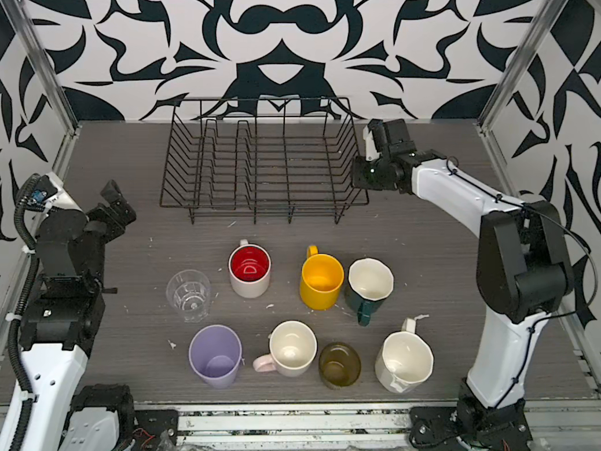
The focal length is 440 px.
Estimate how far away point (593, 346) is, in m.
0.889
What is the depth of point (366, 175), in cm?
89.2
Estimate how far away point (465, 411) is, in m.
0.672
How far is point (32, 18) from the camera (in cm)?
102.4
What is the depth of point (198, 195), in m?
1.017
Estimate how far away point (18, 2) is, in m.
0.973
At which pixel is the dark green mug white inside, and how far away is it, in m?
(372, 279), 0.854 m
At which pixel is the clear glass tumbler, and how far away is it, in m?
(188, 293), 0.910 m
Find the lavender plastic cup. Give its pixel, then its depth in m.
(215, 354), 0.836 m
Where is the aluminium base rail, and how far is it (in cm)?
(202, 435), 76.4 cm
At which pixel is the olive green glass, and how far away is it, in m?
(339, 365), 0.823 m
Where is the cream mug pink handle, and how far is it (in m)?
(292, 345), 0.838 m
